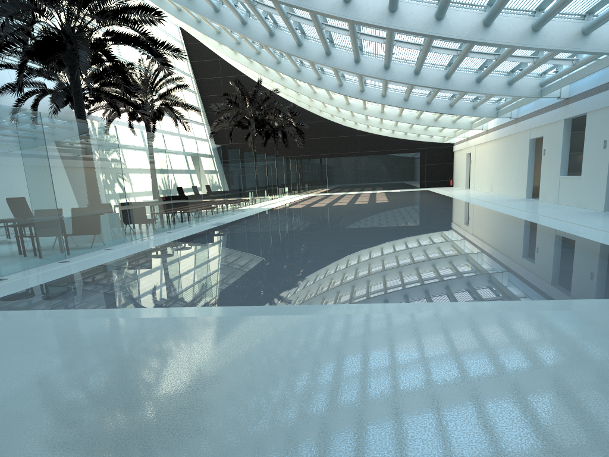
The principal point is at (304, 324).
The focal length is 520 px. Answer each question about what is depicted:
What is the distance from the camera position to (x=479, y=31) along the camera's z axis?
34.4 feet

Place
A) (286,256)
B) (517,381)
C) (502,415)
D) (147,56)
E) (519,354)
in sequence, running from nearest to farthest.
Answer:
(502,415), (517,381), (519,354), (286,256), (147,56)

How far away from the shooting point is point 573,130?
1783 cm

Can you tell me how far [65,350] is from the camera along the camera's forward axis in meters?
4.28

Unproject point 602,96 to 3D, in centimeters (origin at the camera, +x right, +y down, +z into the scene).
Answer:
(780, -598, 1358)

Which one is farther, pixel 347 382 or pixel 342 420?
pixel 347 382

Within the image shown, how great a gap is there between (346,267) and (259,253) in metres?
2.54

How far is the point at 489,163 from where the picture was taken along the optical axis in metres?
27.4

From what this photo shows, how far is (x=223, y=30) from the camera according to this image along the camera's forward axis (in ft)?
73.1

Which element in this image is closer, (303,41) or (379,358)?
(379,358)

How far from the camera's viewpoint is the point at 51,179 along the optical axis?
31.4 ft

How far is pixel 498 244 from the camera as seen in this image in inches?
359

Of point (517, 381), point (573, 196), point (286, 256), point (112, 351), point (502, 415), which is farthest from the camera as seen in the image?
point (573, 196)

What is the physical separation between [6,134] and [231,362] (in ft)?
23.5

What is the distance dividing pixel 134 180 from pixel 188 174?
3.93 meters

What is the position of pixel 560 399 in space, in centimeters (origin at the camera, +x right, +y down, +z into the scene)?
(143, 42, 289)

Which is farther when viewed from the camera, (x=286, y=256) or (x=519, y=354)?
(x=286, y=256)

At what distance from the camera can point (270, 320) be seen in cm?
485

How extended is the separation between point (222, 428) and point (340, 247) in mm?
7430

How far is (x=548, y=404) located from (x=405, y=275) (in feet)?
13.7

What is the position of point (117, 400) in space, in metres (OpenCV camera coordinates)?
(-1.16, 0.47, 3.21)

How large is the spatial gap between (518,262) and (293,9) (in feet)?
34.8

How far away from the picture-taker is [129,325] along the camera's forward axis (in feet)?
16.2
